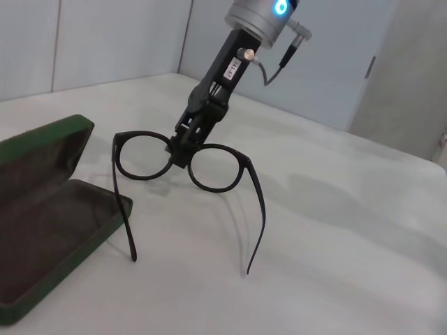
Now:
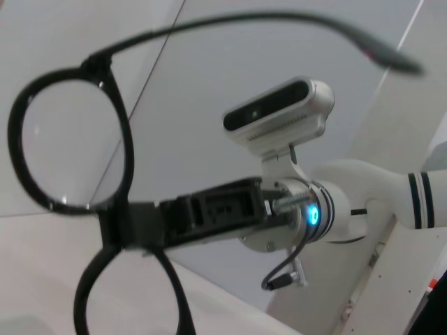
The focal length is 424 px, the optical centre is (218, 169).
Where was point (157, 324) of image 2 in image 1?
[248, 141]
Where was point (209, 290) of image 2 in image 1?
[292, 120]
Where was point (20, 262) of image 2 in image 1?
[139, 109]
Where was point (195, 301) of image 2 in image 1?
[279, 127]
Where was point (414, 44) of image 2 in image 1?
out of view
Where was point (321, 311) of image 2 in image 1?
[419, 140]
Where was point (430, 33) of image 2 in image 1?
out of view
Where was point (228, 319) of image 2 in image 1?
[308, 137]
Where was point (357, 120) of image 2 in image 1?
out of view
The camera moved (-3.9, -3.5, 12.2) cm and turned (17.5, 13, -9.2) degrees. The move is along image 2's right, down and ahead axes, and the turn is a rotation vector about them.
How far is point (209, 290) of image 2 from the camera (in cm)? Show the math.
Match in image 1: (292, 120)
Lens distortion: small
Without the rotation = (292, 120) rotated by (-17.5, -13, 9.2) degrees = (191, 255)
Shift in y = 255 − 290 = -35 px
Pixels from centre = 255 − 169 = 86 px
Depth = (focal length × move down − pixels from centre × move ahead) ÷ shift = (424 × (-3.5) − 86 × 12.2) ÷ (-35) = (-1484 − 1049.2) ÷ (-35) = -2533.2 ÷ (-35) = 72.4 cm
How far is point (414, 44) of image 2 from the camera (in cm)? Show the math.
Match in image 1: out of view, so can't triangulate
Depth by eye ≈ 181.1 cm
